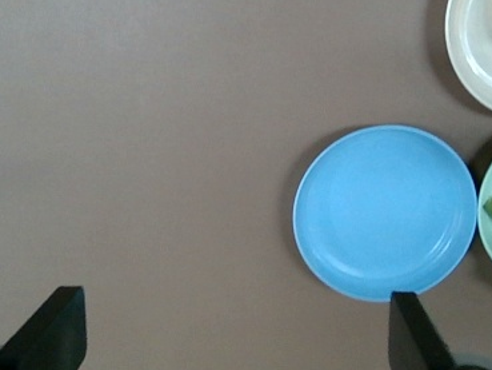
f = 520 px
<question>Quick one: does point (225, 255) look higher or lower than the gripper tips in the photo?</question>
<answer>higher</answer>
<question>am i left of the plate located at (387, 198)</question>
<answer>yes</answer>
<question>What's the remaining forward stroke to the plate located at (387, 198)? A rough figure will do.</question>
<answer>16 in</answer>
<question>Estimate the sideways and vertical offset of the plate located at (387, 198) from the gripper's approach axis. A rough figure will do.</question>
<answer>5 in to the right, 2 in down</answer>
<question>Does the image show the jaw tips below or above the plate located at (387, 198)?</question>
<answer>below</answer>
